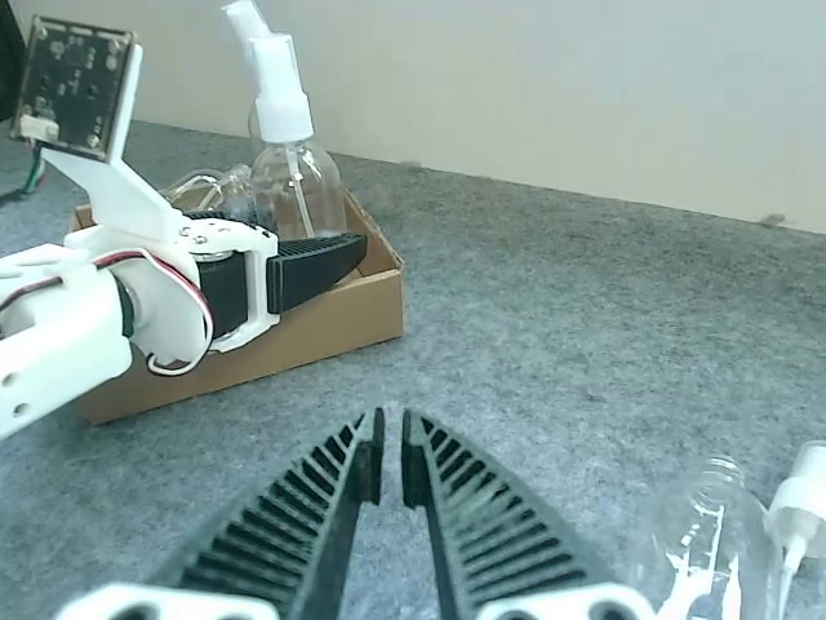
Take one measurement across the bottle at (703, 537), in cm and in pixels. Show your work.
Actual size ≈ 4.8 cm
Edges: (636, 537), (771, 537)
Size in pixels = 771 − 636 = 135 px
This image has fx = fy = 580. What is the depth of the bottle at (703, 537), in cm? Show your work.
Distance = focal length × actual size / size in pixels = 580 × 4.8 / 135 = 20.6 cm
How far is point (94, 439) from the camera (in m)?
0.26
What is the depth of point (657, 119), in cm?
38.8
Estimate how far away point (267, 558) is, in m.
0.08
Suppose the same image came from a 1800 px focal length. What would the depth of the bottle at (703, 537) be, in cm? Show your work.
Distance = focal length × actual size / size in pixels = 1800 × 4.8 / 135 = 64.0 cm
